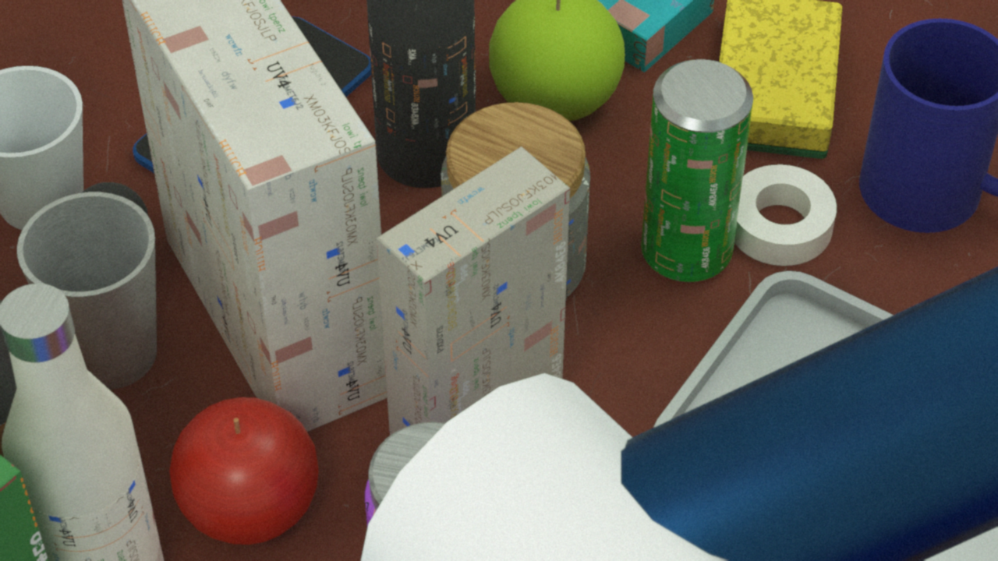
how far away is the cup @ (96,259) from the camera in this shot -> 1165 millimeters
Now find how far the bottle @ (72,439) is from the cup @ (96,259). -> 230 millimeters
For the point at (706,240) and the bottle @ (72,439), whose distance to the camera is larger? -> The point at (706,240)
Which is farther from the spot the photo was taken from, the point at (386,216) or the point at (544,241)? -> The point at (386,216)
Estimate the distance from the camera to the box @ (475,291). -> 1030 millimeters
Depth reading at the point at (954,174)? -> 1204 millimeters
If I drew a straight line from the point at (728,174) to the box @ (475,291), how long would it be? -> 191 millimeters
